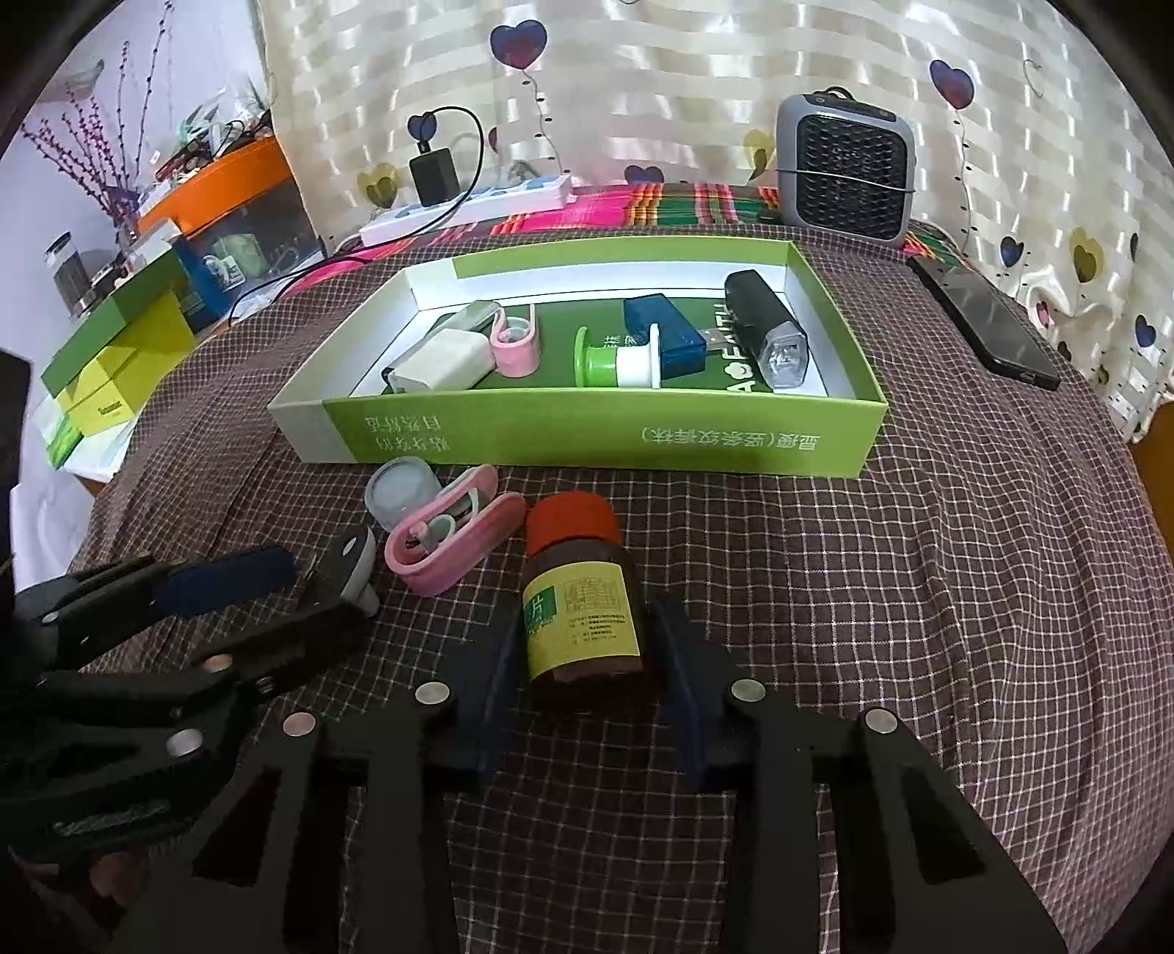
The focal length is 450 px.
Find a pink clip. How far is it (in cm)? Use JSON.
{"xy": [430, 568], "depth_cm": 12.9}
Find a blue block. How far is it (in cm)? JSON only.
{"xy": [682, 346], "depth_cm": 17.7}
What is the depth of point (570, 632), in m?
0.095
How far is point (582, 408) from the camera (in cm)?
13.7
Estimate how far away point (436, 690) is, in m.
0.076
